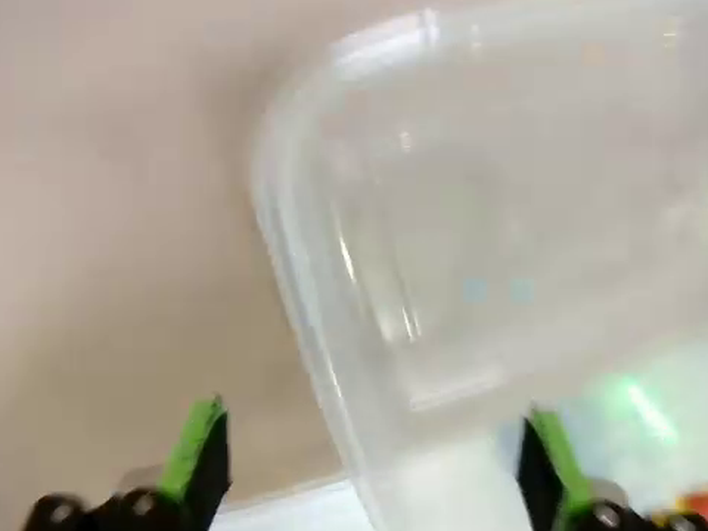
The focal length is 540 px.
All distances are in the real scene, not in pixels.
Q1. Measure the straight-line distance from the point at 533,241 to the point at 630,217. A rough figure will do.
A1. 7 centimetres.

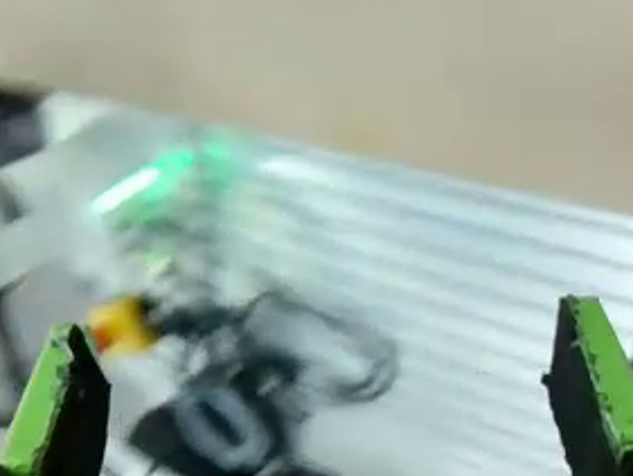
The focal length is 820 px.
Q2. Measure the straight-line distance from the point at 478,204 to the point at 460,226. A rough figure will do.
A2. 3 centimetres.

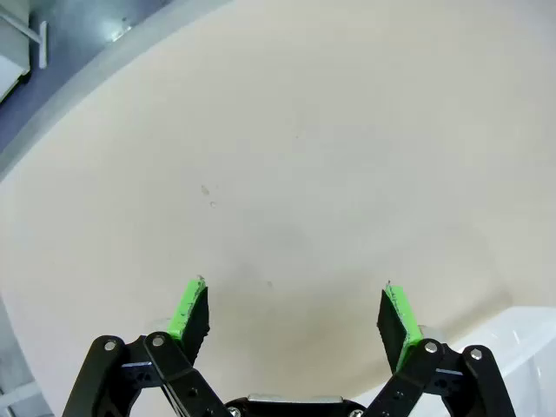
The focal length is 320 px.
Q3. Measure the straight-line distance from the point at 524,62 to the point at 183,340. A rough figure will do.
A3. 37 centimetres.

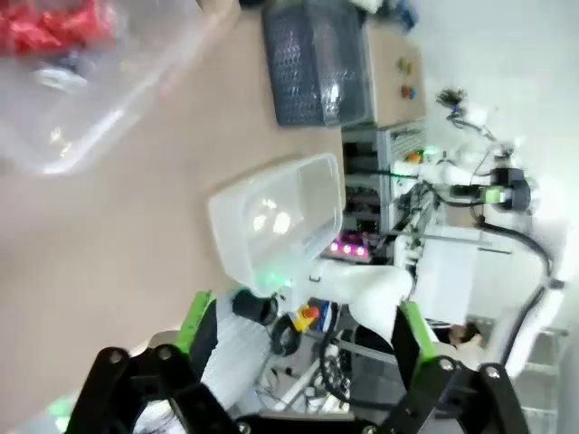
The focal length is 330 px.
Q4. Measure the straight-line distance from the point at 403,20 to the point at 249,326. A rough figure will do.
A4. 230 centimetres.

